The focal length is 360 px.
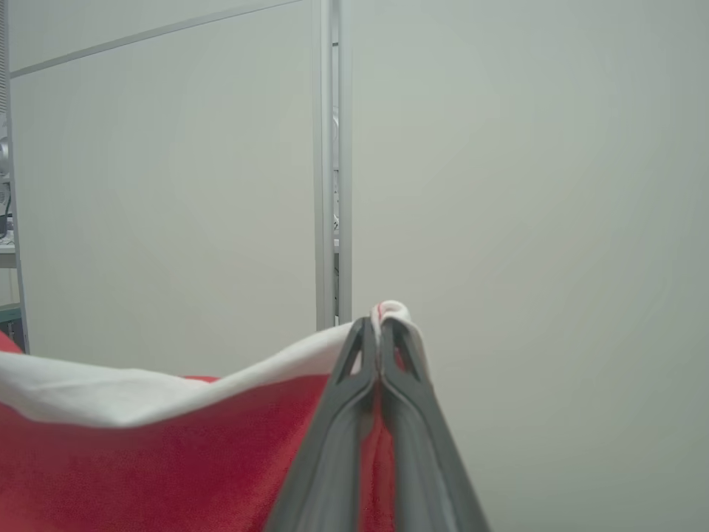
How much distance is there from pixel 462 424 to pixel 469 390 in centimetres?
6.7

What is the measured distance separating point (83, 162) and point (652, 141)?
119.0cm

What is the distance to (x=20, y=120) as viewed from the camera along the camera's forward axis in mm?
1019

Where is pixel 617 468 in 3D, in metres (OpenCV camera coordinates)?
(0.441, 0.337, 0.549)

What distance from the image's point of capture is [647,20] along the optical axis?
1.709ft

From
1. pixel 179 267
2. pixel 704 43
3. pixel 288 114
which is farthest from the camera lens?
pixel 179 267

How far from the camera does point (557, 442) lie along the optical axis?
0.588m

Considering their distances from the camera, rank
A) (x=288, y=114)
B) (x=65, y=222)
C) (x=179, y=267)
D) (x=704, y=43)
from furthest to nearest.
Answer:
(x=65, y=222)
(x=179, y=267)
(x=288, y=114)
(x=704, y=43)

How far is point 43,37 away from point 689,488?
5.498ft

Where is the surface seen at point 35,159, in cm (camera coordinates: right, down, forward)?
(-84.2, -28.1, 99.9)

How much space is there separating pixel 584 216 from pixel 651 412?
339 millimetres

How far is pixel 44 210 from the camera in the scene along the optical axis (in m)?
0.999

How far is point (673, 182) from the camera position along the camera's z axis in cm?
53.4

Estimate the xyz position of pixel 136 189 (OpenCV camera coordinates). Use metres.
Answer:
(-0.498, -0.174, 0.872)

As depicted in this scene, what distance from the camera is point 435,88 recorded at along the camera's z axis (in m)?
0.653

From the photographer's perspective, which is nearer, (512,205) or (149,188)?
(512,205)

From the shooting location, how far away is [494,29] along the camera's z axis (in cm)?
60.8

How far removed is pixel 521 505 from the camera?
0.605 metres

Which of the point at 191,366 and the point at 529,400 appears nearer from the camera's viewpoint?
the point at 529,400

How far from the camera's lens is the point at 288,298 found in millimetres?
736

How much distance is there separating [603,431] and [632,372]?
4.39 inches

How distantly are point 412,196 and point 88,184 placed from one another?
2.637 ft

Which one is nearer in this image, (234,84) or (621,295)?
(621,295)
